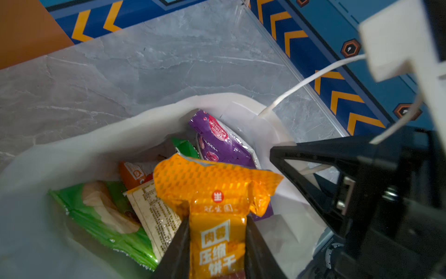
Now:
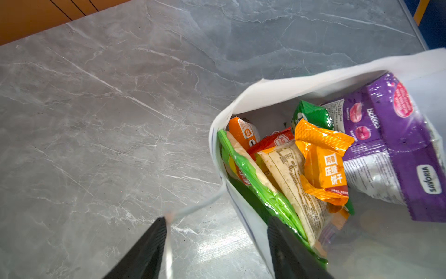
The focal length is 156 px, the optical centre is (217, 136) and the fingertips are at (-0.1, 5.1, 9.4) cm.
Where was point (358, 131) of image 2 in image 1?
[208, 155]
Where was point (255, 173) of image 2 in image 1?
[101, 221]
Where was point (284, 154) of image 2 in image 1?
[149, 190]
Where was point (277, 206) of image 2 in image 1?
[128, 246]
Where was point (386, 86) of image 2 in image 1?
[202, 119]
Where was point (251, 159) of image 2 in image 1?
[102, 207]
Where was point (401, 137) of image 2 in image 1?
[233, 155]
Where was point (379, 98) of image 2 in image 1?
[201, 130]
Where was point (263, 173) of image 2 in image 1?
[120, 215]
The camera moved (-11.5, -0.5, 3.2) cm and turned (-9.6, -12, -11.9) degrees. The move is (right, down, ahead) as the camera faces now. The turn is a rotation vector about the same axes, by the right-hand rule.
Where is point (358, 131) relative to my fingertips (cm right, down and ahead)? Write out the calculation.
Match in image 1: (208, 155)
Lens distortion: small
Without the rotation = (208, 155) rotated by (9.6, 12, 11.9) degrees = (240, 130)
Parallax in x = 240 - 358 = -118 px
Pixels from centre = 240 - 217 = 23 px
Depth = (focal length × move right - pixels from centre × move ahead) / parallax = (156 × (-11.5) - 23 × 3.2) / (-118) = (-1794 - 73.6) / (-118) = -1867.6 / (-118) = 15.8 cm
Right of the camera = (x - centre x) × depth / focal length = (358 - 217) × 15.8 / 156 = 14.3 cm
Down from the camera = (y - centre y) × depth / focal length = (131 - 136) × 15.8 / 156 = -0.5 cm
Offset = (right, down, depth) - fingertips = (14.3, -0.5, 15.8) - (-0.1, 5.1, 9.4) = (14.4, -5.6, 6.4) cm
Is that point where the fingertips would close? no
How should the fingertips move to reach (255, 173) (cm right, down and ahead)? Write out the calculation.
Match in image 1: (101, 221)
Lens distortion: small
Without the rotation = (101, 221) rotated by (9.6, 12, 11.9) degrees = (141, 164)
Parallax in x = 141 - 255 = -114 px
Pixels from centre = 141 - 217 = -76 px
Depth = (focal length × move right - pixels from centre × move ahead) / parallax = (156 × (-11.5) - (-76) × 3.2) / (-114) = (-1794 - (-243.2)) / (-114) = -1550.8 / (-114) = 13.6 cm
Right of the camera ≈ 3.3 cm
Down from the camera ≈ 3.0 cm
Offset = (right, down, depth) - fingertips = (3.3, 3.0, 13.6) - (-0.1, 5.1, 9.4) = (3.4, -2.1, 4.2) cm
Is that point where the fingertips would close? no
